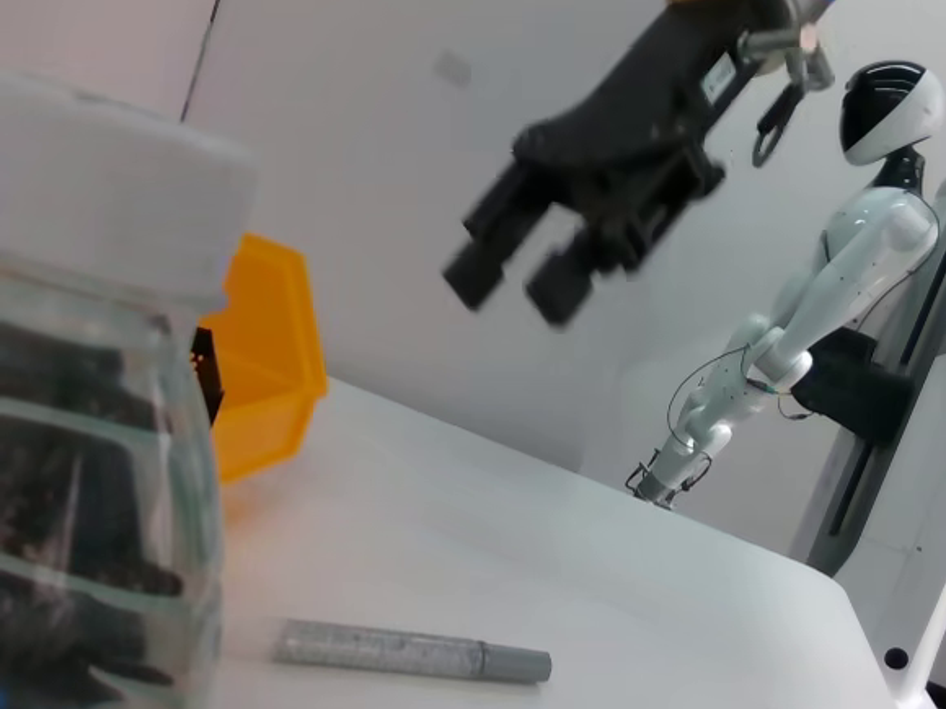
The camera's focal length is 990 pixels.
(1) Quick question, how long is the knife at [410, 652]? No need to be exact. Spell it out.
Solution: Eleven centimetres
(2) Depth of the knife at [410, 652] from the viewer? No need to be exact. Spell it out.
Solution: Thirty-eight centimetres
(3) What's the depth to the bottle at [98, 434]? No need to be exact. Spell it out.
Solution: Eleven centimetres
